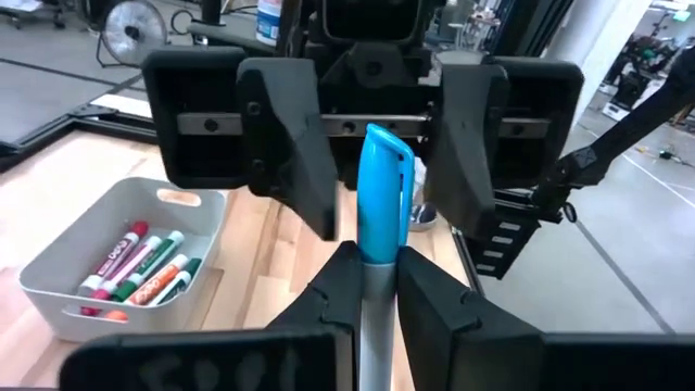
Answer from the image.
Please tell me the depth of the spot at (502, 203) as seen from the camera.
A. 154 cm
B. 79 cm
C. 40 cm
D. 301 cm

B. 79 cm

Compare the depth of the blue-capped marker at (384, 196) and the spot at (229, 61); which is closer to the camera?
A. the blue-capped marker at (384, 196)
B. the spot at (229, 61)

A. the blue-capped marker at (384, 196)

the depth at the spot at (62, 190)?
A. 125 cm
B. 62 cm

B. 62 cm

